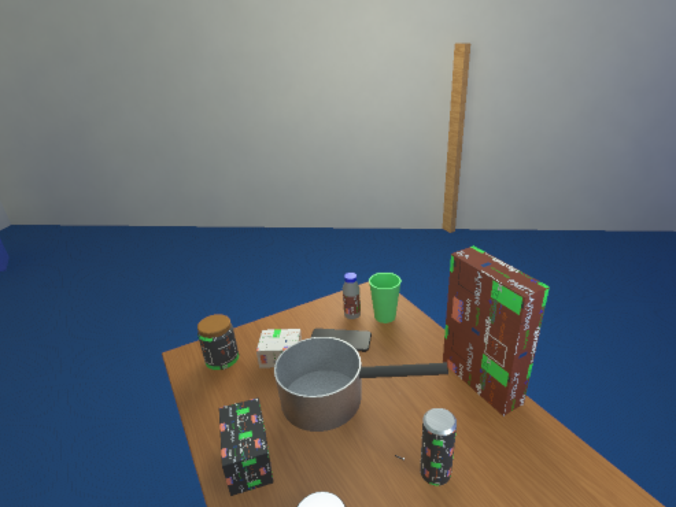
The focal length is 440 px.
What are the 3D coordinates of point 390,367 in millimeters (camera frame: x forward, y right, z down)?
(821, 100, 220)

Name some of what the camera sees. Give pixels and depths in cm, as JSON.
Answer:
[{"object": "bottle", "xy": [351, 296], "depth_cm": 110.4}, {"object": "pot", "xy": [328, 374], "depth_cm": 95.9}, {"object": "box", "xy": [274, 344], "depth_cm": 98.9}]

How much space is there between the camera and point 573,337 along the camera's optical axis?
224.1cm

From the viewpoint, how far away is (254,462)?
0.708 metres

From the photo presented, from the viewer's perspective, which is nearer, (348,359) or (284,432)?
(284,432)

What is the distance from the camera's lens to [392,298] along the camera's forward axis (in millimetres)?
1072

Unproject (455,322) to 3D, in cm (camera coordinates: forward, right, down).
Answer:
(88.6, 24.5, 14.6)

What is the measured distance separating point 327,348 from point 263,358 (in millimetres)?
150

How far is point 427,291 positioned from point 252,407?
80.88 inches

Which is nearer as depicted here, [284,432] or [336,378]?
[284,432]

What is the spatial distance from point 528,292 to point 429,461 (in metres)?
0.319

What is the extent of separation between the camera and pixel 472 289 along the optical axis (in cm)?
81.2

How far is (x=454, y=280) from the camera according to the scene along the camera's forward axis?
2.799ft

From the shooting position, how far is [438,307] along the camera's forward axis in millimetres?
2557

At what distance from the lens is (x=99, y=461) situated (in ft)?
5.879

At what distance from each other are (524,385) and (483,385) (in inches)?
3.12

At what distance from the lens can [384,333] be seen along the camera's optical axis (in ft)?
3.533
